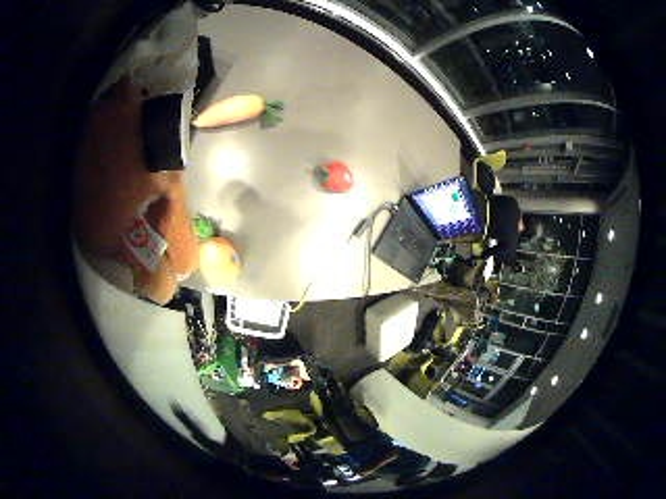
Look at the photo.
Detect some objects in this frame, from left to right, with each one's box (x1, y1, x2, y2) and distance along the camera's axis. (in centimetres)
- orange carrot: [191, 94, 283, 129], 26.7 cm
- laptop: [225, 295, 291, 339], 79.0 cm
- red tomato: [316, 160, 354, 193], 37.0 cm
- white box: [364, 295, 418, 362], 111.1 cm
- laptop: [373, 177, 483, 283], 62.3 cm
- yellow chair: [456, 150, 508, 256], 159.9 cm

